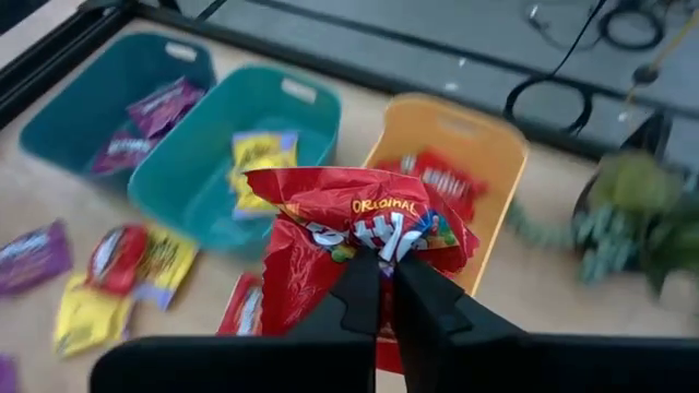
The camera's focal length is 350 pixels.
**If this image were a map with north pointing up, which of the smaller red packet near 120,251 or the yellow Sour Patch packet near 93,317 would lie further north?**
The smaller red packet.

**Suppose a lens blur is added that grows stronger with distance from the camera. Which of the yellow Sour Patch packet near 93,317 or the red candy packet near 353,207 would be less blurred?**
The red candy packet.

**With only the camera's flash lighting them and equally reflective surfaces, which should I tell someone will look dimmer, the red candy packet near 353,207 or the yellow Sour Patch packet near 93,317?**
The yellow Sour Patch packet.

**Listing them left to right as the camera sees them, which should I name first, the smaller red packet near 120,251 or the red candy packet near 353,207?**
The smaller red packet.

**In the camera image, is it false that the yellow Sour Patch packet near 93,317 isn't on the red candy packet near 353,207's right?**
No.

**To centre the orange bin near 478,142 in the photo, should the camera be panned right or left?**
Right.

